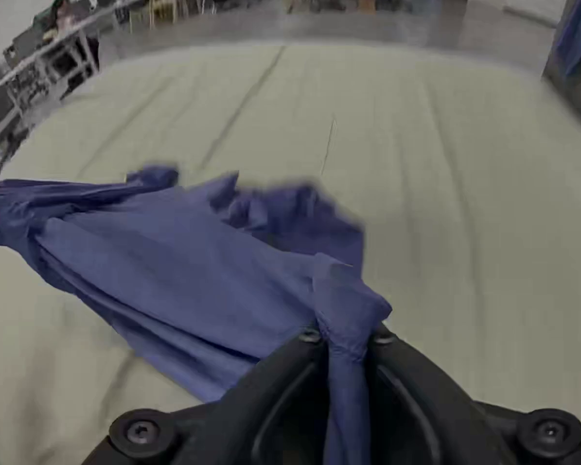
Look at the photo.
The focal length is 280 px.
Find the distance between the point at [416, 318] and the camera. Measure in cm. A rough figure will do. 28 cm.
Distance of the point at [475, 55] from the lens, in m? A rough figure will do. Estimated at 1.85 m.
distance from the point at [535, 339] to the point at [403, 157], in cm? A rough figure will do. Close to 34 cm.
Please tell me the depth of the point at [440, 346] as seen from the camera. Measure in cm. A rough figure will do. Approximately 26 cm.
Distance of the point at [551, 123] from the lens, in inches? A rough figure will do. It's 17 in away.
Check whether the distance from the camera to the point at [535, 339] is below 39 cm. yes
